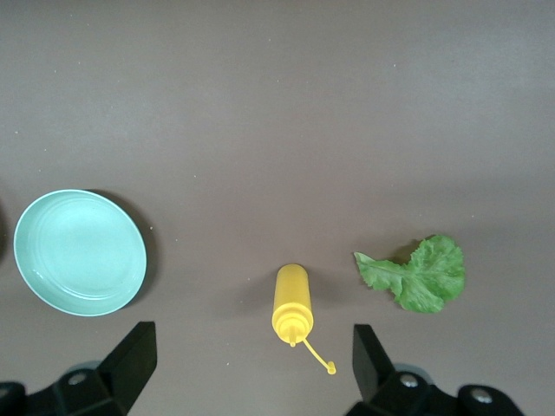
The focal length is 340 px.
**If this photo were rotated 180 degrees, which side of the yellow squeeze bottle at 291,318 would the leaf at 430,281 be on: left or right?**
left

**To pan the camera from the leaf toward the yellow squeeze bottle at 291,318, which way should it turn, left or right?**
left

